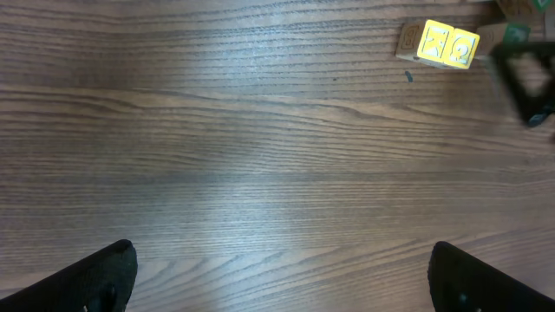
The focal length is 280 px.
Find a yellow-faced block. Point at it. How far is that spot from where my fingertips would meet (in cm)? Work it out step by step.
Where the fingertips would meet: pixel (275, 256), depth ≈ 9.5 cm
Yellow-faced block: pixel (461, 46), depth ≈ 24.5 cm
Ahead = object depth - fingertip depth = 24.5 - 9.5 = 15.0 cm
Right of the fingertips ≈ 16.2 cm
Down from the fingertips ≈ -13.1 cm
Distance = √(ahead² + right² + down²) = √(15.0² + 16.2² + (-13.1)²) = 25.7 cm
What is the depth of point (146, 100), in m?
0.223
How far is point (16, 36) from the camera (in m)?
0.190
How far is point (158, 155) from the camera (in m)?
0.239
